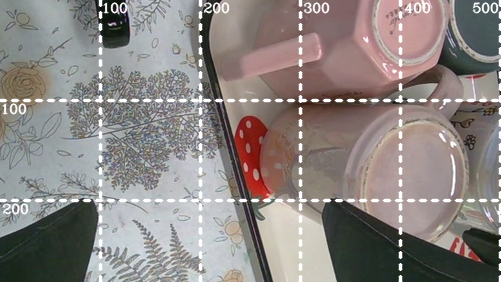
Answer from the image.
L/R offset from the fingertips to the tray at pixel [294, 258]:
right: 2.6 in
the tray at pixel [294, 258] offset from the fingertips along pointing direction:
2.4 in
